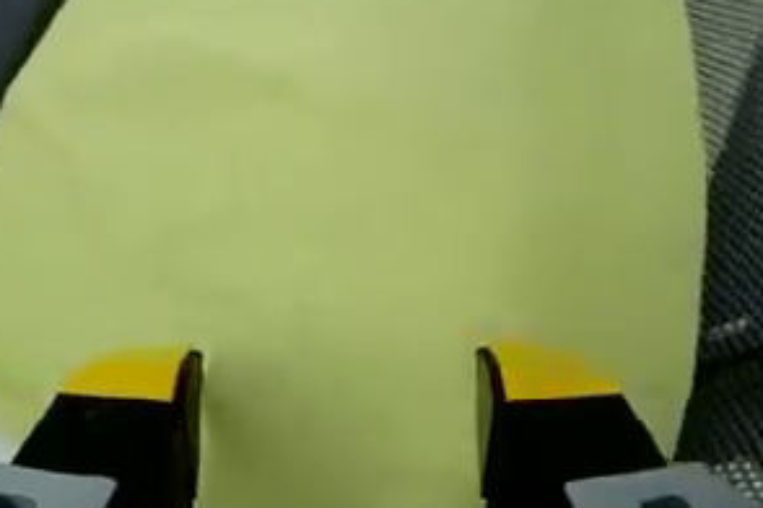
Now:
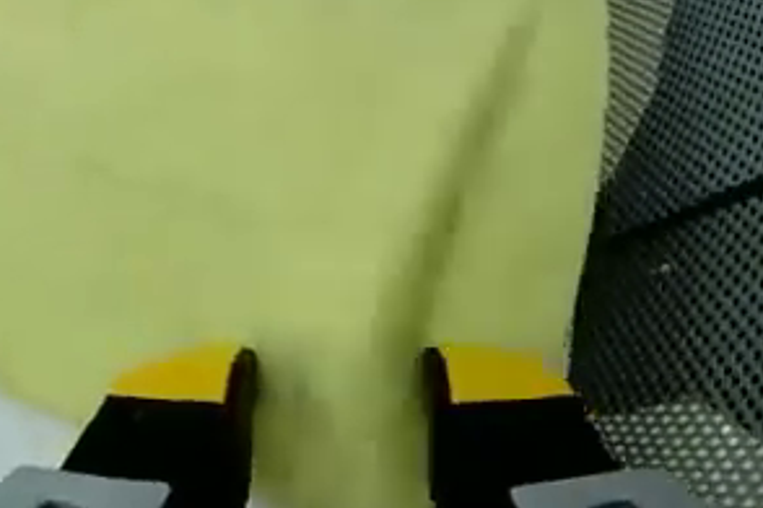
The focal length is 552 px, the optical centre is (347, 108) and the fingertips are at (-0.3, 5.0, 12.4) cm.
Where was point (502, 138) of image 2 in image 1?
[586, 221]
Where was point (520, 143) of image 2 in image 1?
[606, 226]
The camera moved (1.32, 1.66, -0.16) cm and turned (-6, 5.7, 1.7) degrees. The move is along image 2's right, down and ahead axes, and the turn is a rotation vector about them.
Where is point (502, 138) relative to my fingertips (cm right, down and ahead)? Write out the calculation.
In image 1: (586, 221)
Lens distortion: too large to triangulate
Depth ≈ 14.8 cm
Right of the camera = (x - centre x) * depth / focal length = (502 - 347) * 14.8 / 552 = 4.2 cm
Down from the camera = (y - centre y) * depth / focal length = (138 - 108) * 14.8 / 552 = 0.8 cm
Offset = (right, down, depth) - fingertips = (4.2, 0.8, 14.8) - (-0.3, 5.0, 12.4) = (4.5, -4.2, 2.4) cm
Between the fingers? no
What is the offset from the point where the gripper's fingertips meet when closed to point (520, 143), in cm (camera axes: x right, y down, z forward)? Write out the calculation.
In image 1: (606, 226)
Lens distortion: too large to triangulate
Depth ≈ 14.7 cm
Right of the camera ≈ 4.8 cm
Down from the camera ≈ 1.0 cm
Offset = (right, down, depth) - fingertips = (4.8, 1.0, 14.7) - (-0.3, 5.0, 12.4) = (5.1, -4.0, 2.3) cm
Between the fingers? no
